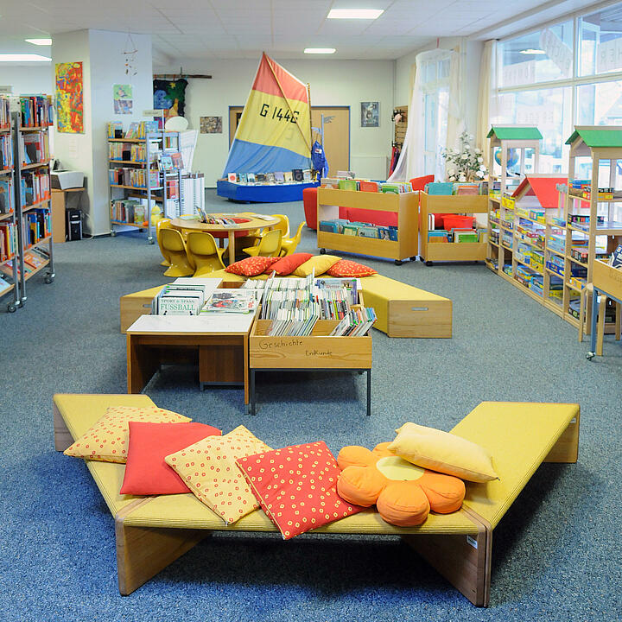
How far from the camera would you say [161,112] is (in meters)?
10.3

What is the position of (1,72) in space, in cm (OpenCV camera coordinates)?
(-732, -563, 1781)

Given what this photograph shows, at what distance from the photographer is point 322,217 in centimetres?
965

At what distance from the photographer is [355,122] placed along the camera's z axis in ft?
57.4

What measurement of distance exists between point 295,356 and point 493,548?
1655 mm

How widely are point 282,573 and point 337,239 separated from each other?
269 inches

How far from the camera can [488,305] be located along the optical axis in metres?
6.83

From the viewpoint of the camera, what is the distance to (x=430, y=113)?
13211 mm

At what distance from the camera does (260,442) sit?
305cm

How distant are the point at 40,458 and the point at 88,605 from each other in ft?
4.16

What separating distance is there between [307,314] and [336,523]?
2048mm

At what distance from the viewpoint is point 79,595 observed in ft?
8.55

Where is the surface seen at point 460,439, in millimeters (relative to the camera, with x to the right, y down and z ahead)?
(557, 477, 2801)

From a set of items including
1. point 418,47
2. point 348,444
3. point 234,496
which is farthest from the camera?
point 418,47

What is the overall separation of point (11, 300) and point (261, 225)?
2539 millimetres

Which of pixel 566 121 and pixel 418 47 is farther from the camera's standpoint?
pixel 418 47

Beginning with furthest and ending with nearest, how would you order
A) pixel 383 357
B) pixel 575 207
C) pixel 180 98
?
pixel 180 98 → pixel 575 207 → pixel 383 357

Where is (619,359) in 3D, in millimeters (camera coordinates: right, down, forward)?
(2106, 333, 5137)

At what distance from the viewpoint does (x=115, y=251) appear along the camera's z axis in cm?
958

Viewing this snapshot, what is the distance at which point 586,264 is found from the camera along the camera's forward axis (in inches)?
225

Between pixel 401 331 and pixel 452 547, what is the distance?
126 inches

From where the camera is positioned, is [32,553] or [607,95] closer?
[32,553]

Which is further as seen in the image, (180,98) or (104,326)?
(180,98)
